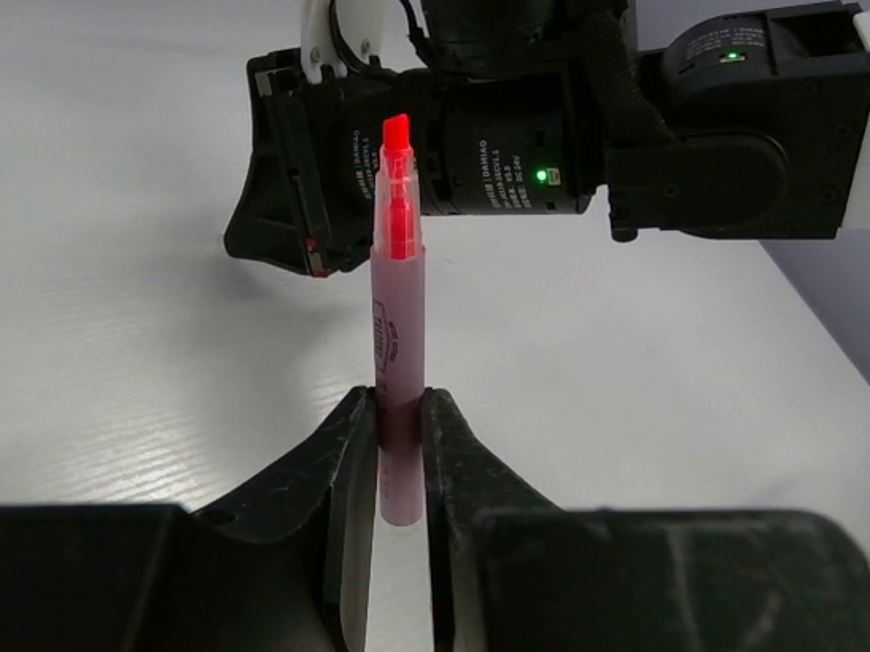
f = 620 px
- the pink marker at (x=396, y=255) span across: 0.010 metres
- the pink marker at (x=396, y=255) observed depth: 0.122 metres
